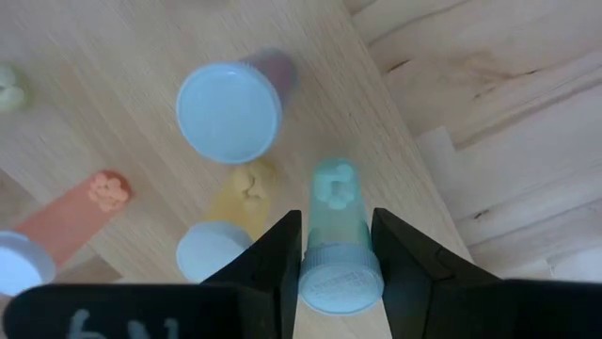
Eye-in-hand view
true distance the orange-pink bottle near (71,221) to the pink-tinted bottle near (236,108)	0.110 metres.
the pink-tinted bottle near (236,108) camera distance	0.075 metres.
the orange-pink bottle near (71,221) depth value	0.133 metres.
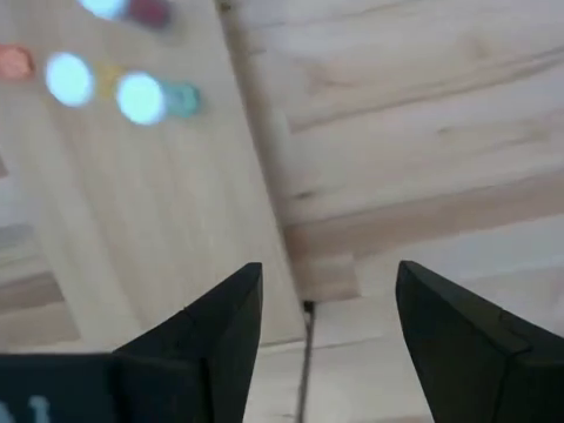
true distance pixel (475,378) to the shelf near (115,200)	0.283 metres.
pixel (475,378) camera distance	0.066 metres.
the shelf near (115,200) depth value	0.295 metres.
